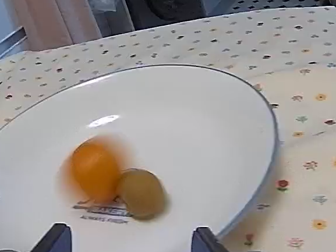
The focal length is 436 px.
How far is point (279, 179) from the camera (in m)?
0.243
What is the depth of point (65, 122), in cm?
33.4
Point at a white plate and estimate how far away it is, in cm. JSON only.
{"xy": [233, 96], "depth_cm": 27.8}
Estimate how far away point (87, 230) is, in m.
0.258
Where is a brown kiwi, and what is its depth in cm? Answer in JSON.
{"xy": [143, 192], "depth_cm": 24.1}
